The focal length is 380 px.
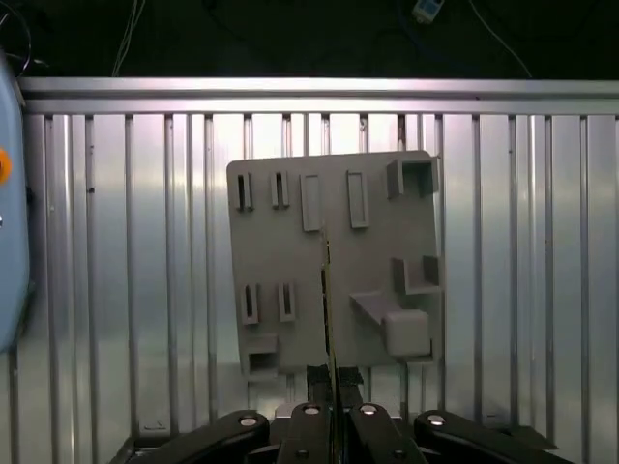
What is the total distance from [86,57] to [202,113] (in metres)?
1.080

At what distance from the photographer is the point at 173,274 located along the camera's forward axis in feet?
1.272

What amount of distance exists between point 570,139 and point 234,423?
45.4 centimetres

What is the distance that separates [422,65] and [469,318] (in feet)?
3.517

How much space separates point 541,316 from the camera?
0.406 m

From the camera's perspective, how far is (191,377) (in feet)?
1.281

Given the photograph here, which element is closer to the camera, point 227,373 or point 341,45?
point 227,373

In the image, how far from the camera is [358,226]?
37.6cm

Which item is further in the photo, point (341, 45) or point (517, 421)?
point (341, 45)

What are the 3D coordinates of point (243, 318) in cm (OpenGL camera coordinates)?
(-6.2, -7.7, -36.0)

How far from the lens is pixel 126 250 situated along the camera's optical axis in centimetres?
38.6

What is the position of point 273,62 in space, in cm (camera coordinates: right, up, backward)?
(-11.5, 55.3, -120.7)

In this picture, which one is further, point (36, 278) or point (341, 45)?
point (341, 45)

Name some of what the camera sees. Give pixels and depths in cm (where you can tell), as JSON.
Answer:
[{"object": "grey plate", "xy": [281, 251], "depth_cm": 38.4}, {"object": "ram", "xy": [328, 280]}]

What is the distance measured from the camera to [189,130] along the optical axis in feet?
1.280

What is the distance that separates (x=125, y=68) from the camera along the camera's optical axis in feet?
3.900

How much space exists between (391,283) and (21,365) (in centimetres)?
38.2

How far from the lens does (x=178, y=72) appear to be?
119.5 centimetres
